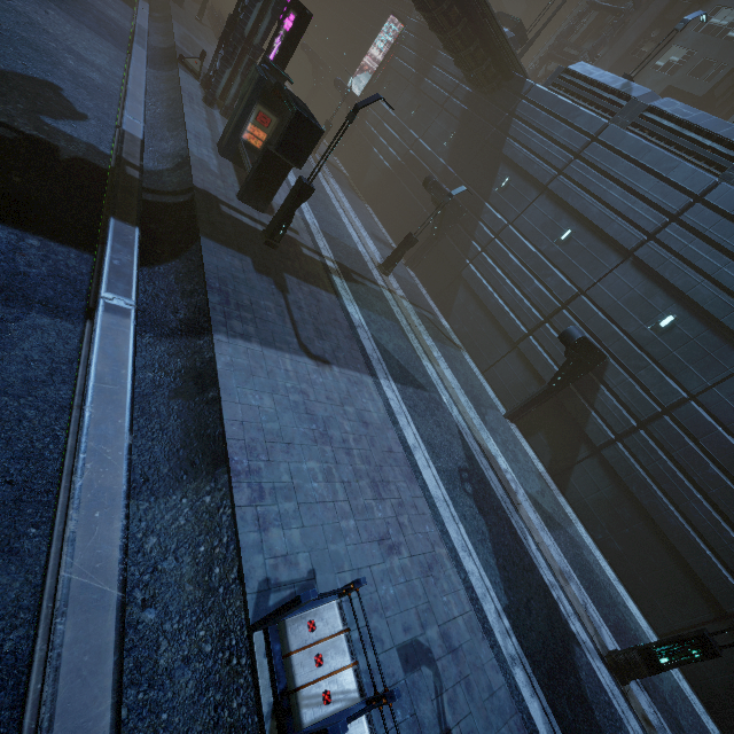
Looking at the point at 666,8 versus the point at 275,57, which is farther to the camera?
the point at 666,8

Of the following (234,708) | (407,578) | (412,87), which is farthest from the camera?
(412,87)

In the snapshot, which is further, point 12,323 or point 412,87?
point 412,87

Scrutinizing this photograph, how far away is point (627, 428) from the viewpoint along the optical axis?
47.3 ft

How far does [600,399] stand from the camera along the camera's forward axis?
50.2 feet

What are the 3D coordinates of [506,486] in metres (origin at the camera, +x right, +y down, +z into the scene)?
(4.78, 4.11, 12.59)

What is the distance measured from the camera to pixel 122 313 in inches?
286

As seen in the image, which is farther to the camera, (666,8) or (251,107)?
(666,8)

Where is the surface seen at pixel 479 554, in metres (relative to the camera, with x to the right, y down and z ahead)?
(2.82, 4.68, 9.16)

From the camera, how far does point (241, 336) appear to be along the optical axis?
8602mm

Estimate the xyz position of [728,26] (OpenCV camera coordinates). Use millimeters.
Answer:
(26713, -25104, 27094)

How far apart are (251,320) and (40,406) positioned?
447 centimetres

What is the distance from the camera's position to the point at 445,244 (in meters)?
23.0

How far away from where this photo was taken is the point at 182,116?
620 inches

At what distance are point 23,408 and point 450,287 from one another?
2035cm

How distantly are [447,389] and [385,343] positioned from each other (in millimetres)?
3319

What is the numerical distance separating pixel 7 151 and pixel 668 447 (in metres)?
22.0

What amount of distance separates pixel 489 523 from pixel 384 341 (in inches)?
277

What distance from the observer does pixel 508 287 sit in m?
19.3

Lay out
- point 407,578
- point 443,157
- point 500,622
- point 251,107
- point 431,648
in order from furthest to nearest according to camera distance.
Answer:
point 443,157 → point 251,107 → point 500,622 → point 407,578 → point 431,648

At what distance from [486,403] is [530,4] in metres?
57.2

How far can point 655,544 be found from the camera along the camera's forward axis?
13305 mm

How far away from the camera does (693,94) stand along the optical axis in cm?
2773
